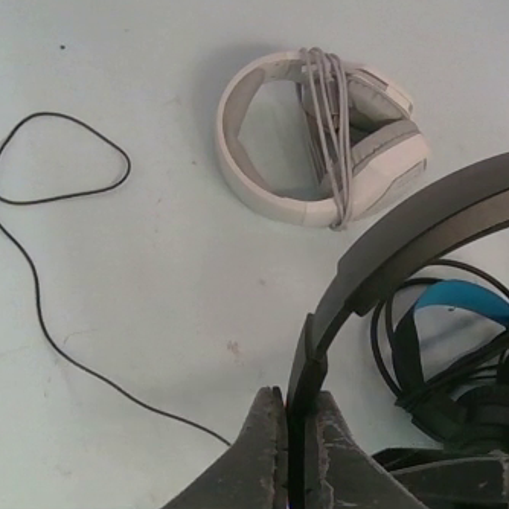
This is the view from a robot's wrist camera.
> To group a napkin with the white headphones, which side of the photo, left or right, should it be placed on?
right
> In the picture, is moving to the white headphones from the centre a move towards or away from the right edge?
towards
